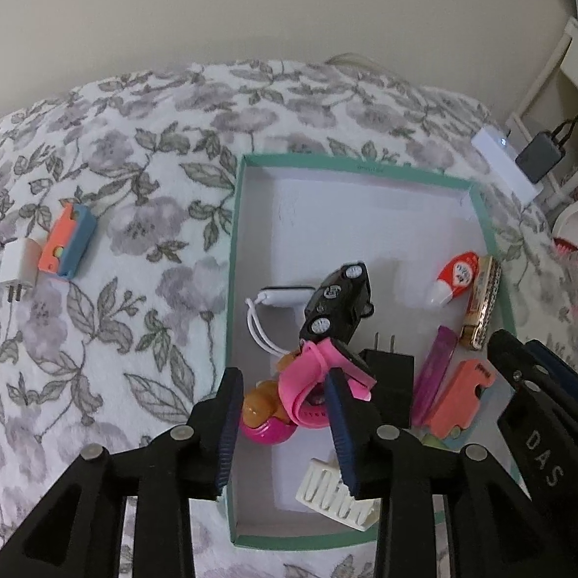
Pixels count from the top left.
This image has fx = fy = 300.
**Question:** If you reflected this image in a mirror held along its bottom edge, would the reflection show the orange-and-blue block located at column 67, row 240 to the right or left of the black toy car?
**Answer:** left

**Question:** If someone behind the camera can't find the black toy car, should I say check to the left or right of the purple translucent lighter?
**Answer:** left

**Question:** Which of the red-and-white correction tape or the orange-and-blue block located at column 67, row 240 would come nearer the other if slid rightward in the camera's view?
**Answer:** the orange-and-blue block

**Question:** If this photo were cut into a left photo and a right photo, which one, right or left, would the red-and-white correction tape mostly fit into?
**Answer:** right

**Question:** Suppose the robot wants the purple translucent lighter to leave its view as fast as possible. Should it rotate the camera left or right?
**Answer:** left

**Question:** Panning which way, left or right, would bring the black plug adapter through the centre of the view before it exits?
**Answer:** right

